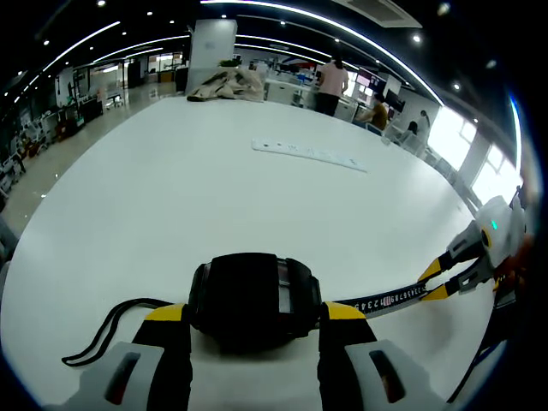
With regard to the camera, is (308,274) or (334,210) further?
(334,210)

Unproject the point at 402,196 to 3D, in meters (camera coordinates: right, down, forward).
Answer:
(0.363, -0.055, 0.367)

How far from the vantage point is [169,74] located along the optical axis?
371.3cm

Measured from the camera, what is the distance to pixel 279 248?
202mm

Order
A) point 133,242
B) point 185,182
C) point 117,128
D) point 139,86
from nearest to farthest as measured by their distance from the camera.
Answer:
point 133,242
point 185,182
point 117,128
point 139,86

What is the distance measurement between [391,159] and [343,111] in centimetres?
267.2

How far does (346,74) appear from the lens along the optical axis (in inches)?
72.77

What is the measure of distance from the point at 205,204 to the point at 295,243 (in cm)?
12.4

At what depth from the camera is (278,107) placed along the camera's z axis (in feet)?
2.322

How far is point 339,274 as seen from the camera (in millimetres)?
190

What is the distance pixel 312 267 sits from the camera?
0.626ft

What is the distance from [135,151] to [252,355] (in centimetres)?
40.5

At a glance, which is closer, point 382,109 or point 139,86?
point 382,109

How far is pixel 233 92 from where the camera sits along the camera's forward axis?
0.716 meters

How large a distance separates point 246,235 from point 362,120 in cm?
312.6

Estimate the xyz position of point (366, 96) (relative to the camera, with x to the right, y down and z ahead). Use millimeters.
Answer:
(1969, -2278, 2422)

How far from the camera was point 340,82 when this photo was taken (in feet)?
6.411

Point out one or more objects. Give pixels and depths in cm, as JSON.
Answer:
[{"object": "black tape measure case", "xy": [253, 300], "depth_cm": 7.7}]
